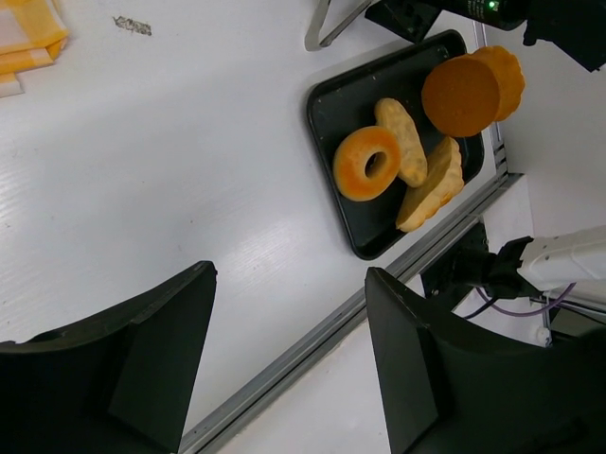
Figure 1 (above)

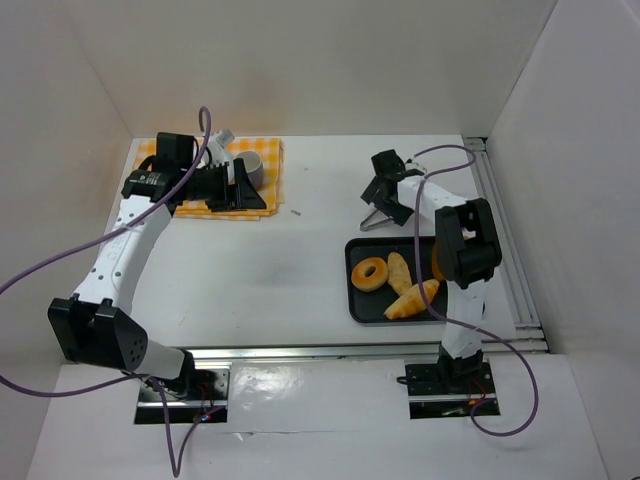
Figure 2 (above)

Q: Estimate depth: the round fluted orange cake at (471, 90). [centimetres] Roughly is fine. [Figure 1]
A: ~51 cm.
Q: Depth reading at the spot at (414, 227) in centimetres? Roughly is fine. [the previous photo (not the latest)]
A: ~53 cm.
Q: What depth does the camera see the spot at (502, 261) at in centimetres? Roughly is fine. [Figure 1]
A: ~57 cm.
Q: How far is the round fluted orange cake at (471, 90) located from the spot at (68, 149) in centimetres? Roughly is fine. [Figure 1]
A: ~49 cm.
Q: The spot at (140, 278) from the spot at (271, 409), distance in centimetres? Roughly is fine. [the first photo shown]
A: ~23 cm.
